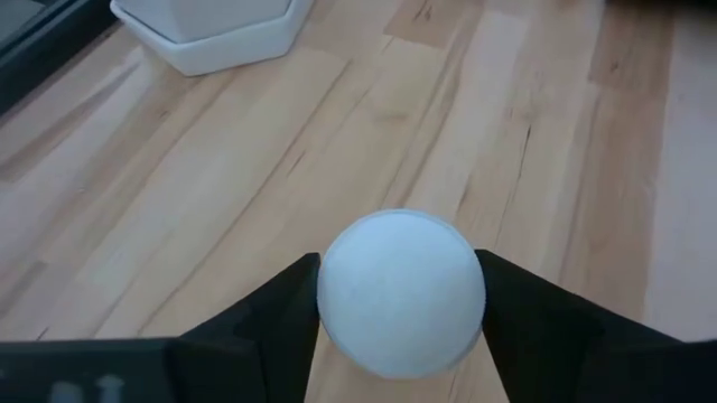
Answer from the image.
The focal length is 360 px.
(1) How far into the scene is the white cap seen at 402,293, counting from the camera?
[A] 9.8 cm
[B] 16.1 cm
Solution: [A] 9.8 cm
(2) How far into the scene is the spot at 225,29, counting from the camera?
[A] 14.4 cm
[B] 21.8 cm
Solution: [B] 21.8 cm
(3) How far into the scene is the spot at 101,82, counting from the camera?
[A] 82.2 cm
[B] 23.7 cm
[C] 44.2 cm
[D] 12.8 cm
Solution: [B] 23.7 cm
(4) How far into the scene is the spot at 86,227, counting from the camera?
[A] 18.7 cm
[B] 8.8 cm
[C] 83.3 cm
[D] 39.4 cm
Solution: [A] 18.7 cm
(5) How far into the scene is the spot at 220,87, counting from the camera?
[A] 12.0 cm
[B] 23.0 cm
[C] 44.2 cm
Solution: [B] 23.0 cm
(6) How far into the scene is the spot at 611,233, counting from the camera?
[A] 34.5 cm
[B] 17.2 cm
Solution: [B] 17.2 cm
